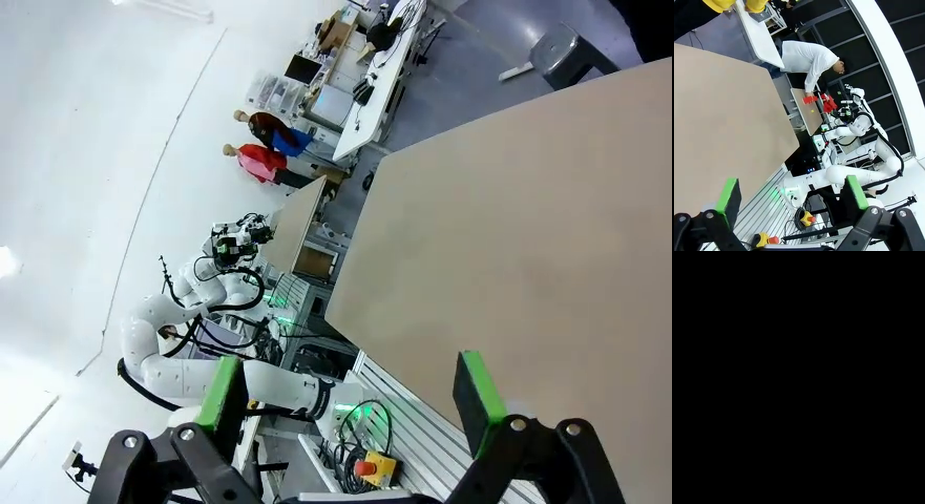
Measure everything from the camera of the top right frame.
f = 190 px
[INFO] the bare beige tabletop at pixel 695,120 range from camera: 50.9 centimeters.
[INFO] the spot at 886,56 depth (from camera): 339.3 centimeters.
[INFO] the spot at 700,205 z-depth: 40.7 centimeters.
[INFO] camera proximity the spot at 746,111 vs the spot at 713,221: The spot at 713,221.
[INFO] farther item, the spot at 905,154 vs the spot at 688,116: The spot at 905,154.
